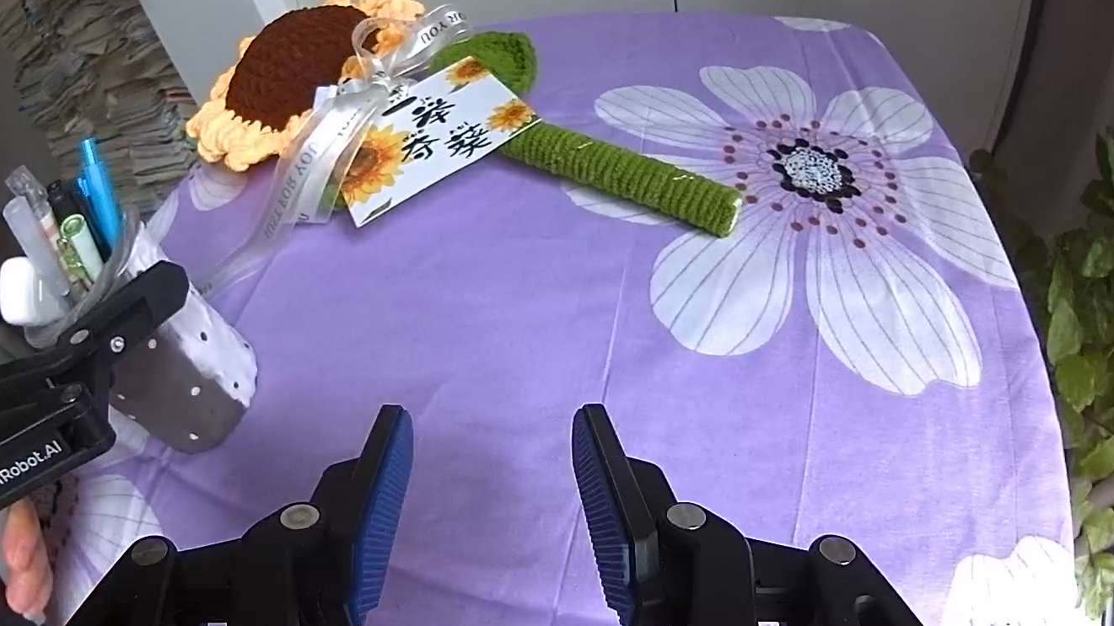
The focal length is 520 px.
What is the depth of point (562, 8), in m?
0.591
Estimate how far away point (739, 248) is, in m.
0.214
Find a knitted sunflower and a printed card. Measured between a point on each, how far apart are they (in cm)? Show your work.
Knitted sunflower: at (256, 109), depth ~ 32.9 cm
Printed card: at (449, 120), depth ~ 27.9 cm
Difference across the image ~ 14.8 cm
Depth difference = 32.9 - 27.9 = 5.0 cm
Distance = sqrt(difference across the image**2 + depth difference**2) = sqrt(14.8**2 + 5.0**2) = 15.6 cm
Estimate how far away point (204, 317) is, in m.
0.202
